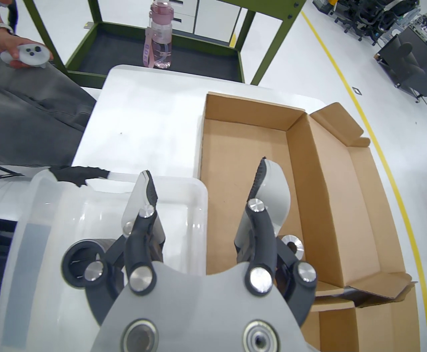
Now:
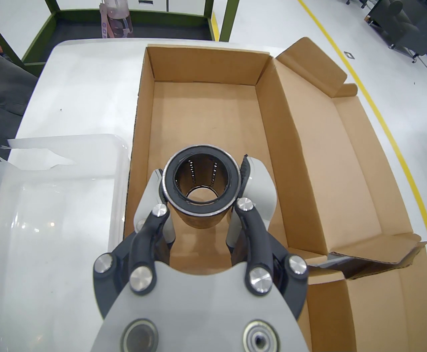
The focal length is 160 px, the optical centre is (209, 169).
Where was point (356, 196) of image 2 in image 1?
[363, 238]
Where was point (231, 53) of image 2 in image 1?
[273, 106]
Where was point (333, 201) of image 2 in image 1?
[348, 244]
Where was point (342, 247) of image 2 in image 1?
[353, 282]
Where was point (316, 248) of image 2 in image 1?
[335, 282]
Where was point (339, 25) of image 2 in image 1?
[350, 60]
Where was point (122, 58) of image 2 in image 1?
[174, 92]
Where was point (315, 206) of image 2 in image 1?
[337, 248]
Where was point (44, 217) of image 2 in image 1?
[105, 232]
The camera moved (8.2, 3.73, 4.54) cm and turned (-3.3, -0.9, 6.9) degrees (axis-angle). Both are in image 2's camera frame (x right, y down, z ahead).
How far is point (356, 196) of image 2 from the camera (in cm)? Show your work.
In image 1: (363, 238)
Lens distortion: too large to triangulate
Depth ≈ 24.2 cm
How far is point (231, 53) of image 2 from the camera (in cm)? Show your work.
In image 1: (273, 106)
Lens distortion: too large to triangulate
Depth ≈ 26.5 cm
